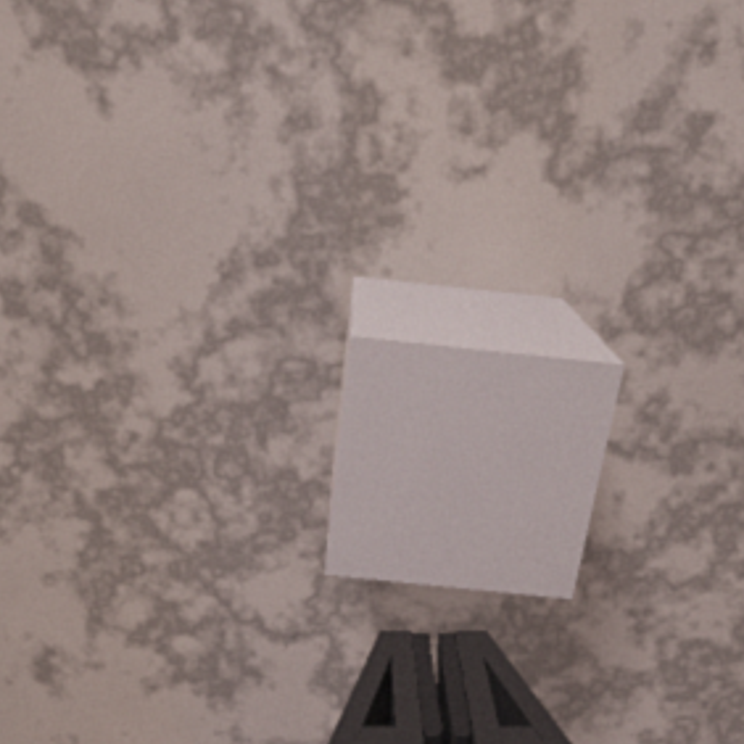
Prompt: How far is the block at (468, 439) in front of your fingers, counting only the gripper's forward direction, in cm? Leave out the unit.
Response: 6.9

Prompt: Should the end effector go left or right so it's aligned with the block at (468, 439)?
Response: right

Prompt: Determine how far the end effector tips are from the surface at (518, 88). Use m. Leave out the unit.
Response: 0.150

